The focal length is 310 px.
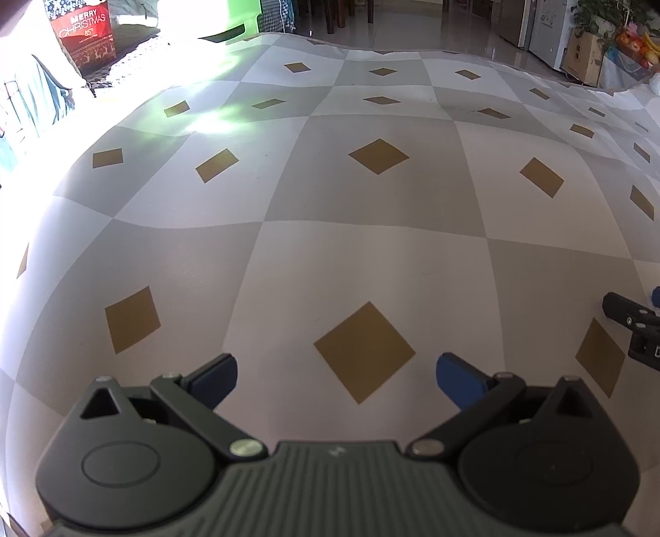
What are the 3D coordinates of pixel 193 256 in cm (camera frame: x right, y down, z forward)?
(-11.3, -2.3, 22.3)

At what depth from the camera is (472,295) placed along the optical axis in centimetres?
18.6

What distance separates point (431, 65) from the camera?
49.5cm

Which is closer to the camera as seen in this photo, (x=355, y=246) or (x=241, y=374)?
(x=241, y=374)

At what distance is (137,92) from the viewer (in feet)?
1.44

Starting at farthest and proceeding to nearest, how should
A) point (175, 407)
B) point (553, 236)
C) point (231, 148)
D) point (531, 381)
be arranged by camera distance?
point (231, 148)
point (553, 236)
point (531, 381)
point (175, 407)

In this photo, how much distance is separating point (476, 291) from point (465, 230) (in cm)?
5.5

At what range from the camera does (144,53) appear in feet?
1.64

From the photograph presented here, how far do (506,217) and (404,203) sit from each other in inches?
3.45

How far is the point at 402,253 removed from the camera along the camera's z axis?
20.6cm

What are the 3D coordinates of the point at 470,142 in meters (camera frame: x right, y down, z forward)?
(0.142, -0.151, 0.279)

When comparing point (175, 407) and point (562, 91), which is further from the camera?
point (562, 91)

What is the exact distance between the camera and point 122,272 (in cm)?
21.4

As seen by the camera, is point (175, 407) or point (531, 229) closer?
point (175, 407)

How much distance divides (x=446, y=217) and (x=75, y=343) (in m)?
0.30

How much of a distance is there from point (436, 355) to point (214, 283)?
0.506ft

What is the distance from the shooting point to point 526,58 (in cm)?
154.2

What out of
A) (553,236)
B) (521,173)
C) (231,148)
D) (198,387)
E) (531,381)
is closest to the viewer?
(198,387)

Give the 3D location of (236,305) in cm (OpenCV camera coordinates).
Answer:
(-6.5, 1.3, 19.3)

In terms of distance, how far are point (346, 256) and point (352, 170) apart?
0.10 m

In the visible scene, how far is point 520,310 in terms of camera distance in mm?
177

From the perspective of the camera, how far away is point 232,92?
437mm

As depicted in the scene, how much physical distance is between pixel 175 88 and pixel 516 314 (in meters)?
0.66
